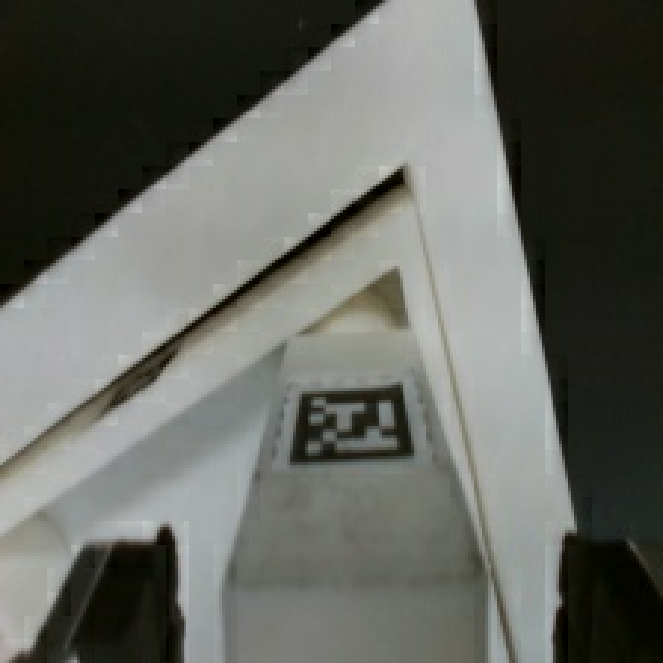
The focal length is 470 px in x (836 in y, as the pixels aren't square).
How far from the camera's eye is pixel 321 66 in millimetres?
107

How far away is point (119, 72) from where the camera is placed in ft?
0.442

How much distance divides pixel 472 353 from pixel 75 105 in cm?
11.8

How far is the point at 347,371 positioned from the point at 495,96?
0.221ft

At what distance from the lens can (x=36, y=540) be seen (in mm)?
145

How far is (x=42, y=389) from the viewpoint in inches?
4.72

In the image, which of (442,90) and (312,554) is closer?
(312,554)

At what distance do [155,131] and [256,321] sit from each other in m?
0.050

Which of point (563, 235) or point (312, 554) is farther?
point (563, 235)

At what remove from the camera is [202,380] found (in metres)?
0.117

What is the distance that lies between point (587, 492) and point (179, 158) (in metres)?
0.137

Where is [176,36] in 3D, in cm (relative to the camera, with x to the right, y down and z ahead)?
(-4.5, -4.6, 13.3)

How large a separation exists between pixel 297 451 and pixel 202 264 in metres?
0.049

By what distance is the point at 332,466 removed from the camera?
7.3cm

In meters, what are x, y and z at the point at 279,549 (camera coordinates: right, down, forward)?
(-0.007, 0.016, 0.060)

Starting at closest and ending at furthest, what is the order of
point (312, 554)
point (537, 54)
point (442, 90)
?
point (312, 554)
point (442, 90)
point (537, 54)

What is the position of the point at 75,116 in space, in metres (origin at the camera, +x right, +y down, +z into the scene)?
(-0.076, -0.034, 0.137)

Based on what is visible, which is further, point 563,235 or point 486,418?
point 563,235

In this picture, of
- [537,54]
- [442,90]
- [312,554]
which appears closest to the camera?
[312,554]

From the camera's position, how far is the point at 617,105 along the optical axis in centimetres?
13.1

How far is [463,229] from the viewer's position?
0.359 ft

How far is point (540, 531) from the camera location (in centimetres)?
11.8

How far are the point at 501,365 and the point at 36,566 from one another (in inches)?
5.49
